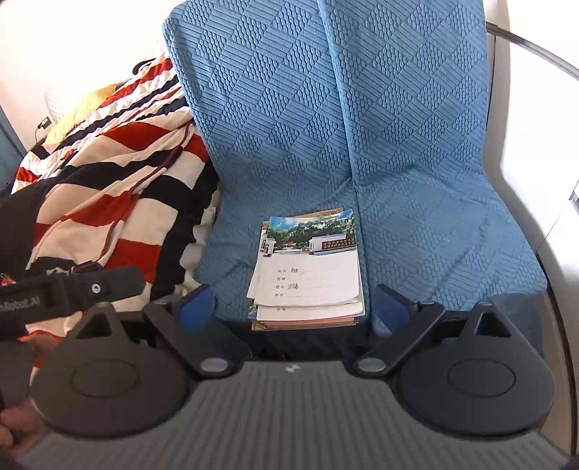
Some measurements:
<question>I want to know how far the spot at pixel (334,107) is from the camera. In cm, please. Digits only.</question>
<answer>54.5</answer>
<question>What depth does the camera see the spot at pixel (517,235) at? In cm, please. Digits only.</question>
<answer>43.6</answer>
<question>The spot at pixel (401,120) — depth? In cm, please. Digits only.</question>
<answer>53.2</answer>
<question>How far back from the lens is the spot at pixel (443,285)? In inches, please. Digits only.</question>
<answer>16.8</answer>
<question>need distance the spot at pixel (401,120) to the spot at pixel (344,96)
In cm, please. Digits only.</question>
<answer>14.4</answer>
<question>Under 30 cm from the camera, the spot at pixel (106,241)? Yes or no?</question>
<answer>No.</answer>
